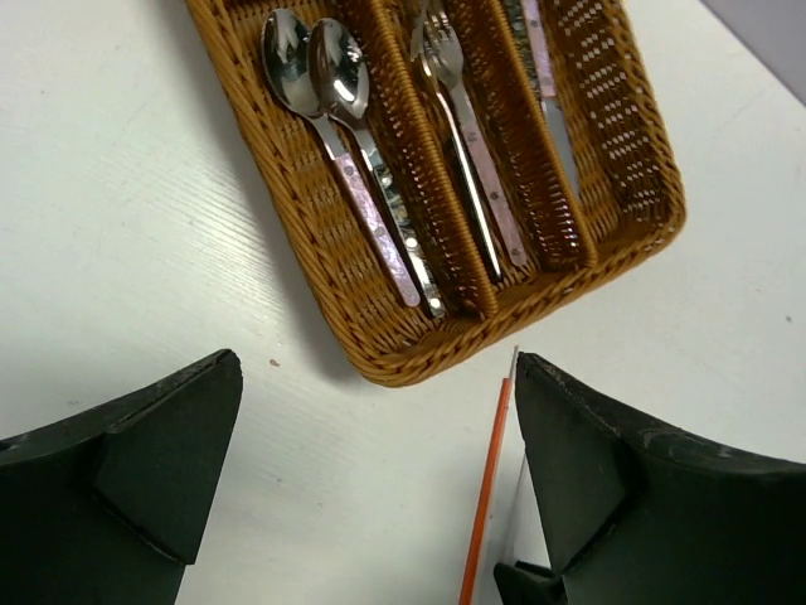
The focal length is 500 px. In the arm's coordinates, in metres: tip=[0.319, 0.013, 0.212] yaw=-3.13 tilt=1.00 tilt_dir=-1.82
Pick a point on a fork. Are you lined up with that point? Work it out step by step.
Fork: at (440, 63)
Where the gripper would land if it went straight down: (275, 350)
Error right in the picture ≈ 0.109 m
Error up in the picture ≈ 0.208 m
Picture right, in the arm's axes = (cos(yaw), sin(yaw)) = (cos(-3.13), sin(-3.13)) = (-1.000, -0.012)
Picture up, in the arm's axes = (-sin(yaw), cos(yaw)) = (0.012, -1.000)
Move = error right * picture right + error up * picture up = 0.109 * (-1.000, -0.012) + 0.208 * (0.012, -1.000) = (-0.107, -0.209) m
Target = tip + move = (0.319, 0.013) + (-0.107, -0.209) = (0.212, -0.196) m
Length of the move = sqrt((-0.107)^2 + (-0.209)^2) = 0.235 m
Lined up (within 0.02 m)? 0.235 >= 0.02, so no
